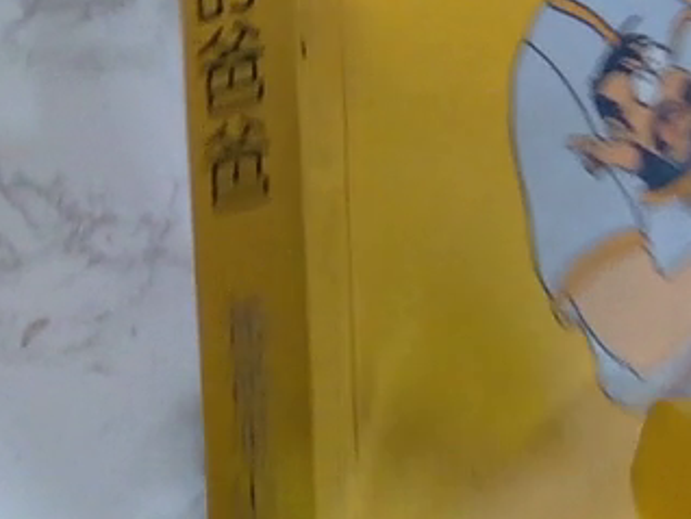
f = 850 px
In camera coordinates, the spot at (681, 68) has a depth of 9.7 centimeters.
Given the spot at (27, 407) and the spot at (277, 22), the farther one from the lens is the spot at (27, 407).
The straight-line distance between the spot at (681, 68) and the spot at (494, 496) is 5.1 centimeters.
The z-distance from the camera to the spot at (283, 372) is 7.1 centimeters.
Measured from the camera, the spot at (494, 496) is 9.0 centimeters away.
